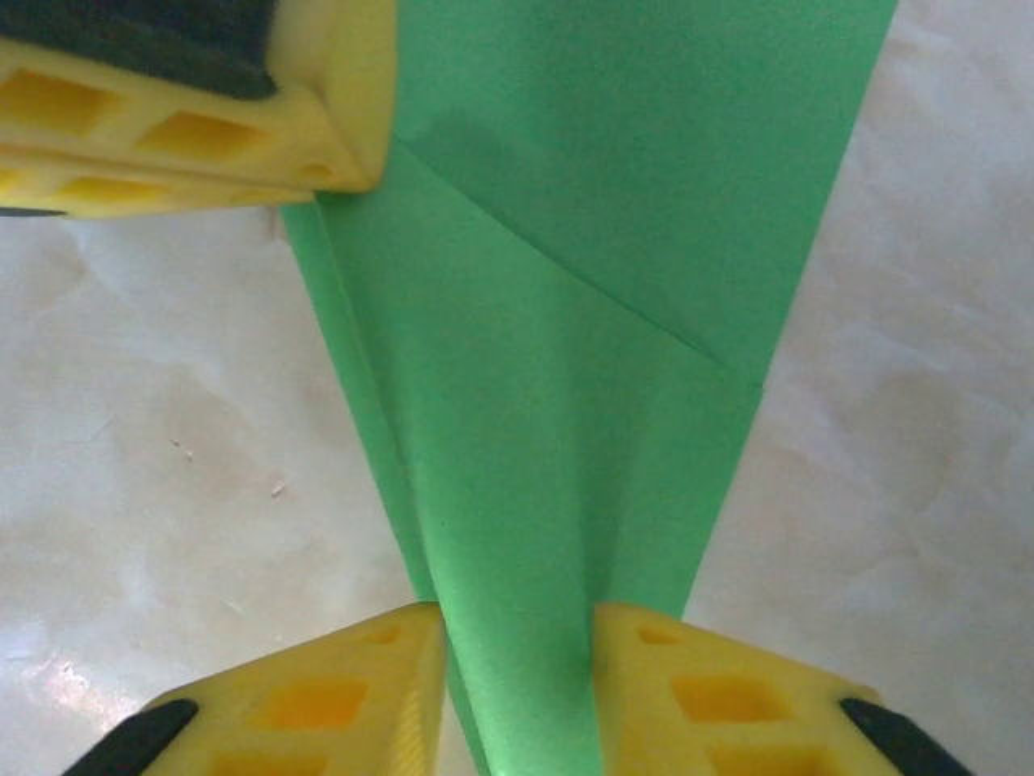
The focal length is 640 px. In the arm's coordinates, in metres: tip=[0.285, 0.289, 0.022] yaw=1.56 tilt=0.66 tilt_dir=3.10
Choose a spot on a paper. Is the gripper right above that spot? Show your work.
Paper: pixel (582, 324)
Going straight down, the gripper lands at: (519, 624)
Error right in the picture ~ 0.011 m
Error up in the picture ~ 0.050 m
Picture right, in the arm's axes = (cos(yaw), sin(yaw)) = (cos(1.56), sin(1.56)) = (0.011, 1.000)
Picture up, in the arm's axes = (-sin(yaw), cos(yaw)) = (-1.000, 0.011)
Move = error right * picture right + error up * picture up = 0.011 * (0.011, 1.000) + 0.050 * (-1.000, 0.011) = (-0.050, 0.012) m
Target = tip + move = (0.285, 0.289) + (-0.050, 0.012) = (0.235, 0.301) m
Length of the move = sqrt((-0.050)**2 + 0.012**2) = 0.051 m
Lined up (within 0.02 m)? 0.051 >= 0.02, so no
